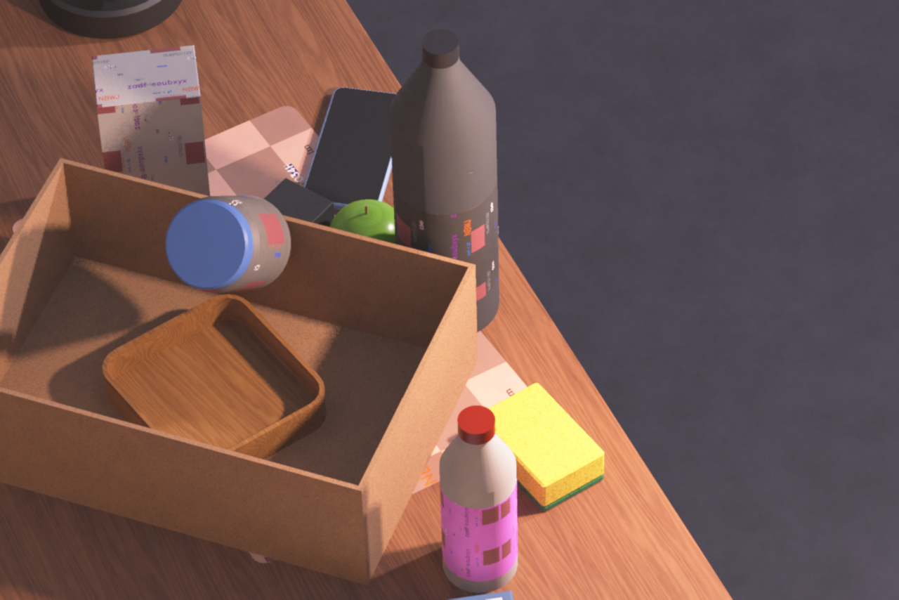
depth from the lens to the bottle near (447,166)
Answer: 314 cm.
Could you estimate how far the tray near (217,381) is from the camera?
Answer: 326 cm.
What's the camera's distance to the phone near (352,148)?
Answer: 344 cm.
